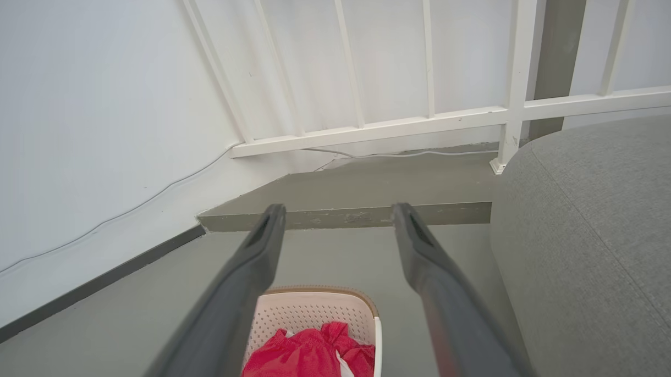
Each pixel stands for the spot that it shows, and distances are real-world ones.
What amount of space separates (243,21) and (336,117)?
0.437m

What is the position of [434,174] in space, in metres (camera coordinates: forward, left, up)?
(0.828, -0.307, 0.044)

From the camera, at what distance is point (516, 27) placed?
1.893ft

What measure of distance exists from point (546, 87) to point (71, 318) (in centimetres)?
161.5

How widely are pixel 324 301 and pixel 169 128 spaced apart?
693mm

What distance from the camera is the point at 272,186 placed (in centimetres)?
102.0

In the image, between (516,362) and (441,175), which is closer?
(516,362)

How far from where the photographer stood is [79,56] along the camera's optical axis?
0.631 m

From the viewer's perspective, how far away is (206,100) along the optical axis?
82.5cm

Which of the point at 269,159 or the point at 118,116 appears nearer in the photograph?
the point at 118,116

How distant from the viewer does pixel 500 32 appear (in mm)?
781

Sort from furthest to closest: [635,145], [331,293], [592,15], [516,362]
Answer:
[592,15], [331,293], [635,145], [516,362]

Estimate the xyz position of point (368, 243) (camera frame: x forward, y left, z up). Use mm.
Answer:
(745, -95, -152)

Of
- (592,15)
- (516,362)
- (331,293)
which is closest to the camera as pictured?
(516,362)

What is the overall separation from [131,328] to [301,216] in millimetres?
542

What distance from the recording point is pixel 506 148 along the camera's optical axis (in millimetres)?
725

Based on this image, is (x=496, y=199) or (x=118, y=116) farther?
(x=118, y=116)

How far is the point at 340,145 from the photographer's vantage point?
3.475 feet

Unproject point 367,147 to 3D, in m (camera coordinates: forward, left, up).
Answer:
(1.040, -0.127, 0.162)

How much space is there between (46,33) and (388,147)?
3.354 feet

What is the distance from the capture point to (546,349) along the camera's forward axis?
0.299 m

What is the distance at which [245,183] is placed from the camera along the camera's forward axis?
3.281 feet

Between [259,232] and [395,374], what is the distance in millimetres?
499
